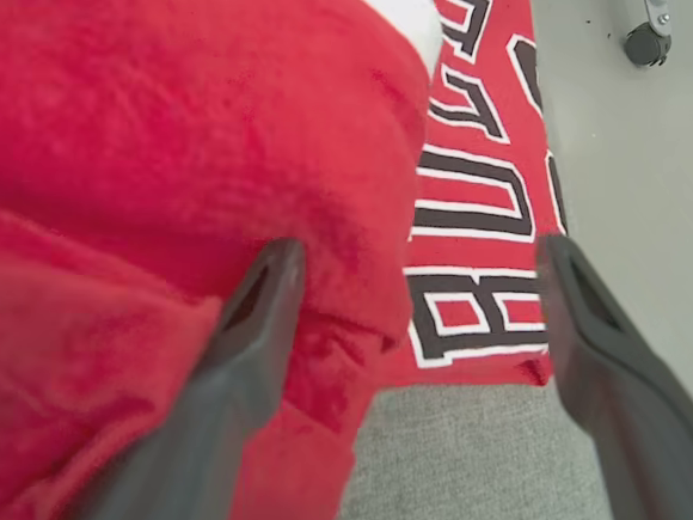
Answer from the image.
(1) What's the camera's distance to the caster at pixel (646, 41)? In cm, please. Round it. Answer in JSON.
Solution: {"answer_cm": 78}
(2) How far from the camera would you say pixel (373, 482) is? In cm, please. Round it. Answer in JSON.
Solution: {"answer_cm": 16}
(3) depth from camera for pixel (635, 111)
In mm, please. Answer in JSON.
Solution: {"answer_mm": 795}
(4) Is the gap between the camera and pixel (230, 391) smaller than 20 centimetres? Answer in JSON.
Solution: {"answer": true}
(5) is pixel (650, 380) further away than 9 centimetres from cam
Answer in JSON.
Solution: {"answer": false}
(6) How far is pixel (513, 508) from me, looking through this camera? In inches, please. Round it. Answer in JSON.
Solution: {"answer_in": 7}
